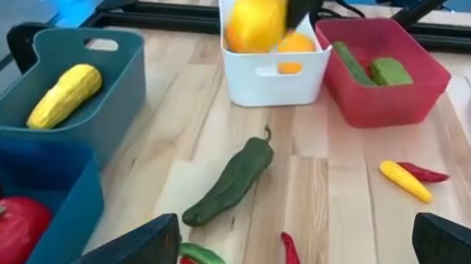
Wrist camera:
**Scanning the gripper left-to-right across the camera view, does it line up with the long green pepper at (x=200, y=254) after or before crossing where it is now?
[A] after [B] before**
[B] before

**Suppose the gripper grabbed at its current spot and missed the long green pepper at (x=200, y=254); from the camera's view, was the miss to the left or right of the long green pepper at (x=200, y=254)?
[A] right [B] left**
[A] right

